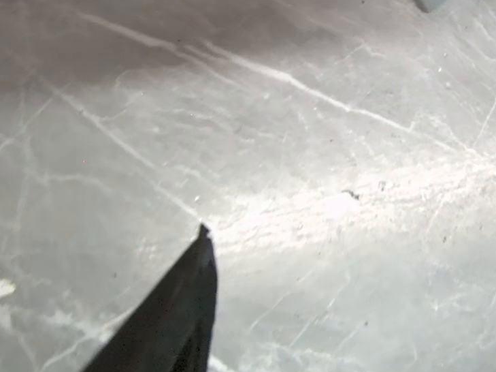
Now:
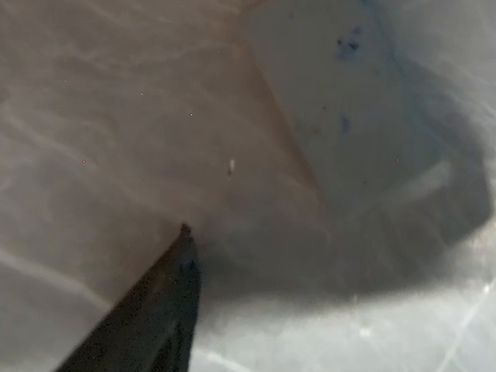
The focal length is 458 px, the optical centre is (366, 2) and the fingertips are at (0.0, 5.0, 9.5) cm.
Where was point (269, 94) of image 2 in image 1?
out of view
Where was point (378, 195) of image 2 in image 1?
out of view
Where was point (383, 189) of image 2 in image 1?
out of view
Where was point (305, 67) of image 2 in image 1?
out of view
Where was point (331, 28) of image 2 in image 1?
out of view
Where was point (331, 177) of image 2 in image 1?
out of view
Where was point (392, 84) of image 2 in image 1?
out of view
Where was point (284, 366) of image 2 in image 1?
[404, 114]
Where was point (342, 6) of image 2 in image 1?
out of view
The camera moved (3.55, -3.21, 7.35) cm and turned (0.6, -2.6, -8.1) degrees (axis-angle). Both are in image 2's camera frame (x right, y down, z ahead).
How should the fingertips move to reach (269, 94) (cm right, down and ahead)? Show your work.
Match in image 1: out of view, so can't triangulate
Estimated depth ≈ 9.8 cm
Right of the camera ≈ -2.1 cm
Down from the camera ≈ 1.8 cm
Offset = (right, down, depth) − fingertips = (-2.1, 1.8, 9.8) − (0.0, 5.0, 9.5) = (-2.1, -3.2, 0.3) cm
Between the fingers? no
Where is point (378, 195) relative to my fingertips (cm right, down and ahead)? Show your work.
Match in image 1: out of view, so can't triangulate
Estimated depth ≈ 9.3 cm
Right of the camera ≈ 0.2 cm
Down from the camera ≈ 3.7 cm
Offset = (right, down, depth) − fingertips = (0.2, 3.7, 9.3) − (0.0, 5.0, 9.5) = (0.2, -1.3, -0.2) cm
Between the fingers? maybe
